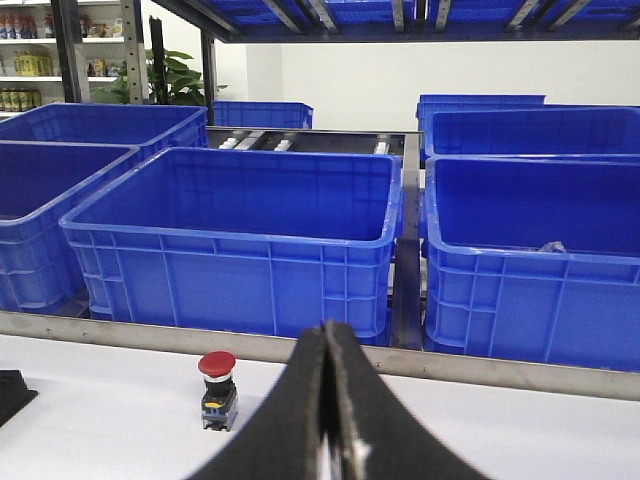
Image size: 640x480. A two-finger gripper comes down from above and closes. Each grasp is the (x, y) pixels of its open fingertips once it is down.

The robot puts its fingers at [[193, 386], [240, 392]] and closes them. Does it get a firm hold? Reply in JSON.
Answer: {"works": true}

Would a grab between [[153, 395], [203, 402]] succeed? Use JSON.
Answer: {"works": false, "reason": "slips"}

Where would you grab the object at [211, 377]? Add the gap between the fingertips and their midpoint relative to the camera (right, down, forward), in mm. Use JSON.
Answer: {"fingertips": [[189, 390], [246, 381]], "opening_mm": 59, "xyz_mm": [-104, 166, 521]}

